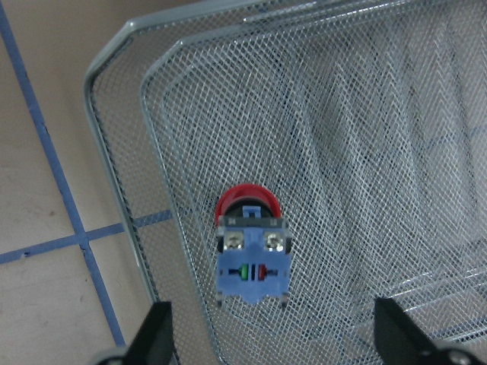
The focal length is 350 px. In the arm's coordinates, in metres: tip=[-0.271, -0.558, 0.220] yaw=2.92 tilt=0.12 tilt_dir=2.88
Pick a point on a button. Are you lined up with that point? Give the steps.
Button: at (251, 255)
Where the gripper would land: (253, 266)
Offset right in the image ≈ -0.002 m
Offset up in the image ≈ 0.007 m
Image right, in the arm's axes = (cos(yaw), sin(yaw)) = (cos(2.92), sin(2.92)) = (-0.976, 0.220)
Image up, in the arm's axes = (-sin(yaw), cos(yaw)) = (-0.220, -0.976)
Move = offset right × image right + offset up × image up = -0.002 × (-0.976, 0.220) + 0.007 × (-0.220, -0.976) = (0.000, -0.007) m
Target = tip + move = (-0.271, -0.558) + (0.000, -0.007) = (-0.271, -0.565) m
Length of the move = √(0.000² + (-0.007)²) = 0.007 m
Lined up (within 0.02 m)? 0.007 < 0.02, so yes
